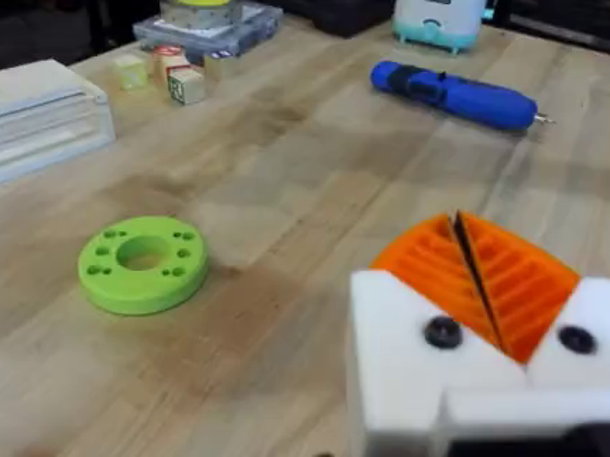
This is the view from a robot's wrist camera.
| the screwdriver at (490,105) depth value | 59 centimetres |
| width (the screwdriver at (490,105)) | 4 centimetres |
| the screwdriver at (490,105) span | 23 centimetres |
